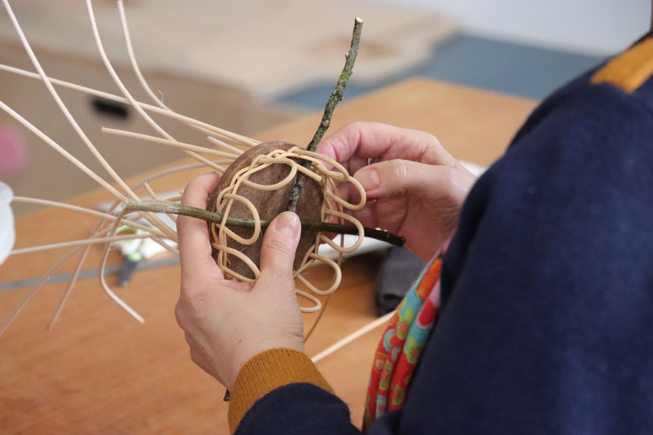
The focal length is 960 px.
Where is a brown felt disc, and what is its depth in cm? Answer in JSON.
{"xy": [266, 204], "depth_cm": 73.6}
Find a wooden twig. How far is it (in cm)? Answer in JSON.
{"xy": [251, 222], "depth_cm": 71.4}
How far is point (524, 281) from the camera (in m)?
0.548
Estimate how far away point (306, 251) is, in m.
0.775
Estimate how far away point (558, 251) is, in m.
0.543
